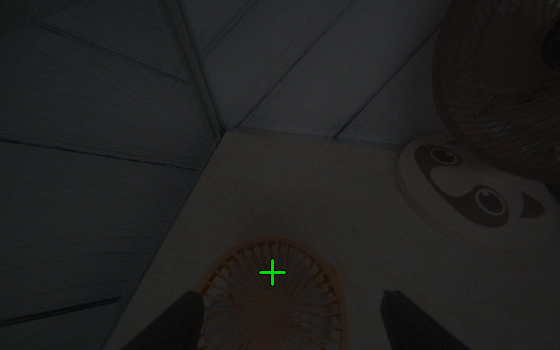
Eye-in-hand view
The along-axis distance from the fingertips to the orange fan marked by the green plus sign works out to 55 mm.
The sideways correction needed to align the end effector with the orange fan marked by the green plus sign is 8 mm left.
